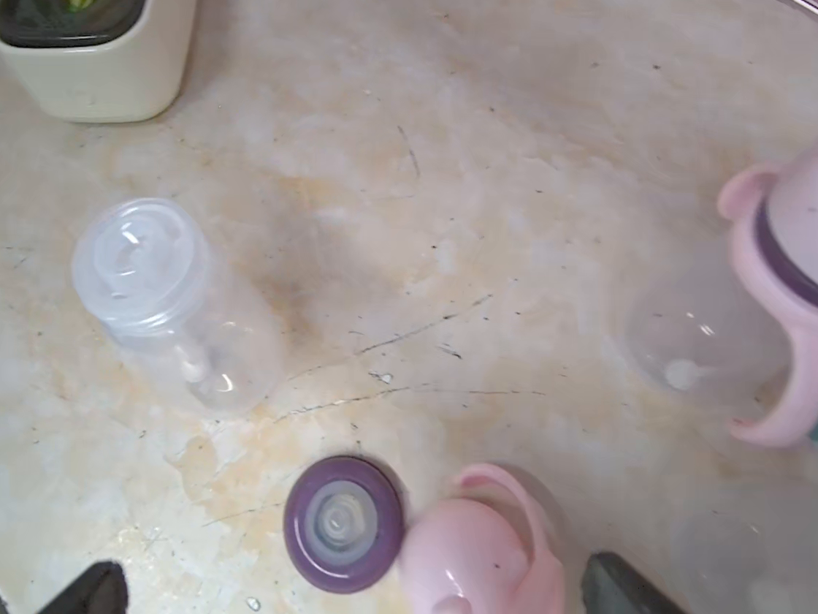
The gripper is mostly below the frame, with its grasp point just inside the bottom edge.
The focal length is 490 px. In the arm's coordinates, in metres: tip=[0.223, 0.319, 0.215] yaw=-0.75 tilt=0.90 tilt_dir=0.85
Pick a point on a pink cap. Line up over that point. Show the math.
Pink cap: pixel (470, 574)
Spot straight below the gripper: (359, 580)
Offset right in the picture ≈ 0.052 m
Offset up in the picture ≈ 0.004 m
Picture right, in the arm's axes = (cos(yaw), sin(yaw)) = (cos(-0.75), sin(-0.75)) = (0.732, -0.682)
Picture up, in the arm's axes = (-sin(yaw), cos(yaw)) = (0.682, 0.732)
Move = offset right × picture right + offset up × picture up = 0.052 × (0.732, -0.682) + 0.004 × (0.682, 0.732) = (0.041, -0.033) m
Goal = tip + move = (0.223, 0.319) + (0.041, -0.033) = (0.264, 0.286) m
Distance to move = √(0.041² + (-0.033)²) = 0.053 m
Lined up before the move (within 0.02 m)? 0.053 ≥ 0.02, so no
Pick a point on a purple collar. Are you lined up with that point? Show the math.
Purple collar: pixel (342, 521)
Spot straight below the gripper: (359, 580)
Offset right in the picture ≈ -0.010 m
Offset up in the picture ≈ 0.027 m
Picture right, in the arm's axes = (cos(yaw), sin(yaw)) = (cos(-0.75), sin(-0.75)) = (0.732, -0.682)
Picture up, in the arm's axes = (-sin(yaw), cos(yaw)) = (0.682, 0.732)
Move = offset right × picture right + offset up × picture up = -0.010 × (0.732, -0.682) + 0.027 × (0.682, 0.732) = (0.011, 0.027) m
Goal = tip + move = (0.223, 0.319) + (0.011, 0.027) = (0.234, 0.346) m
Distance to move = √(0.011² + 0.027²) = 0.029 m
Lined up (within 0.02 m)? 0.029 ≥ 0.02, so no
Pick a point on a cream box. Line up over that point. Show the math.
Cream box: pixel (98, 80)
Spot straight below the gripper: (359, 580)
Offset right in the picture ≈ -0.188 m
Offset up in the picture ≈ 0.298 m
Picture right, in the arm's axes = (cos(yaw), sin(yaw)) = (cos(-0.75), sin(-0.75)) = (0.732, -0.682)
Picture up, in the arm's axes = (-sin(yaw), cos(yaw)) = (0.682, 0.732)
Move = offset right × picture right + offset up × picture up = -0.188 × (0.732, -0.682) + 0.298 × (0.682, 0.732) = (0.066, 0.346) m
Goal = tip + move = (0.223, 0.319) + (0.066, 0.346) = (0.289, 0.665) m
Distance to move = √(0.066² + 0.346²) = 0.352 m
Lined up before the move (within 0.02 m)? 0.352 ≥ 0.02, so no
